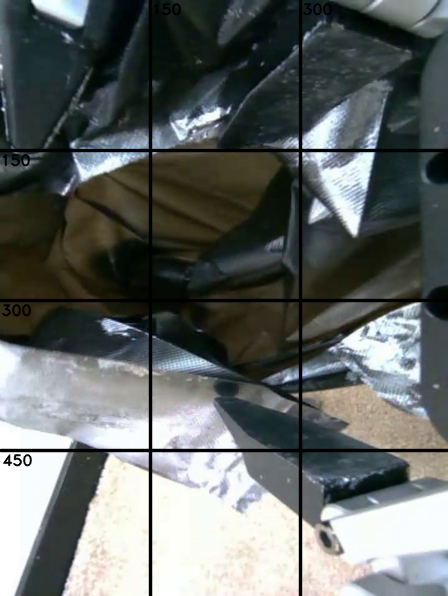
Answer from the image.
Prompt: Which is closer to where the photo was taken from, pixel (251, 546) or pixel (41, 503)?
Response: pixel (251, 546)

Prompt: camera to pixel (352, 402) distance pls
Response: about 35.9 centimetres

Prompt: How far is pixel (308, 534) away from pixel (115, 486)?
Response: about 24.0 centimetres

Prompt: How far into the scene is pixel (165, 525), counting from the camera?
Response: about 39.7 centimetres

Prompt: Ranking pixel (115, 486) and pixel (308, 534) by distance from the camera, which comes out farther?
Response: pixel (115, 486)

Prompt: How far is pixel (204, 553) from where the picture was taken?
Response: about 36.0 centimetres

